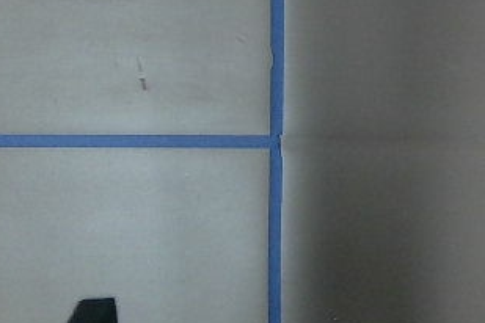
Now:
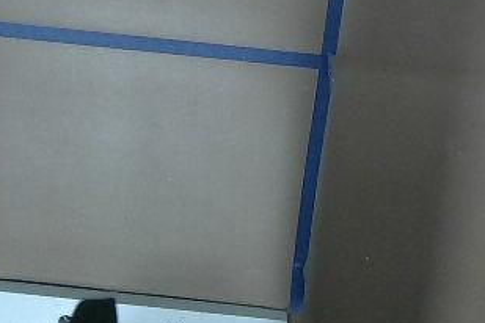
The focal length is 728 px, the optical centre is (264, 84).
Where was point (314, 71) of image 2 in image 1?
[265, 150]
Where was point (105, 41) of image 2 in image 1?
[82, 142]
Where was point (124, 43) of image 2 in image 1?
[98, 142]
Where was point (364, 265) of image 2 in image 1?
out of view
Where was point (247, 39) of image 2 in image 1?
[204, 129]
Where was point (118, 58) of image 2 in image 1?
[94, 156]
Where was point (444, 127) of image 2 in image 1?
[387, 189]
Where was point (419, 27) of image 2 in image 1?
[352, 103]
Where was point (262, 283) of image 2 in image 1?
out of view
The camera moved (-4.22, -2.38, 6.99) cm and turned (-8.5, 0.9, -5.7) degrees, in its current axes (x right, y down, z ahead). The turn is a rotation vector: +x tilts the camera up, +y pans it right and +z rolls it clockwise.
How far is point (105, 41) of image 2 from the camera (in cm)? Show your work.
Same point in image 1: (82, 142)
Lens distortion: small
Without the rotation = (82, 142) rotated by (8.5, -0.9, 5.7) degrees = (70, 15)
Parallax in x = 70 − 105 = -35 px
Pixels from centre = 70 − 264 = -194 px
Depth = (focal length × move right − pixels from centre × move ahead) ÷ parallax = (728 × (-4.22) − (-194) × 6.99) ÷ (-35) = (-3072.16 − (-1356.06)) ÷ (-35) = -1716.1 ÷ (-35) = 49.0 cm
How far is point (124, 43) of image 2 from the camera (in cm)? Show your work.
Same point in image 1: (98, 142)
Lens distortion: small
Without the rotation = (98, 142) rotated by (8.5, -0.9, 5.7) degrees = (86, 17)
Parallax in x = 86 − 124 = -38 px
Pixels from centre = 86 − 264 = -178 px
Depth = (focal length × move right − pixels from centre × move ahead) ÷ parallax = (728 × (-4.22) − (-178) × 6.99) ÷ (-38) = (-3072.16 − (-1244.22)) ÷ (-38) = -1827.94 ÷ (-38) = 48.1 cm
